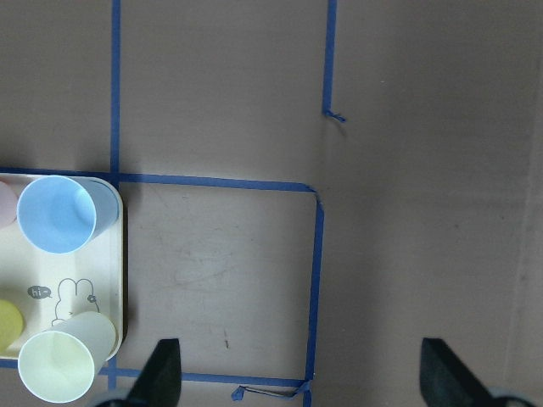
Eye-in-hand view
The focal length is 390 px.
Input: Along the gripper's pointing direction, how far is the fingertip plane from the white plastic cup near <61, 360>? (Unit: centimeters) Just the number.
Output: 25
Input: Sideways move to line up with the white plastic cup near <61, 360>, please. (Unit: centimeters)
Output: left 24
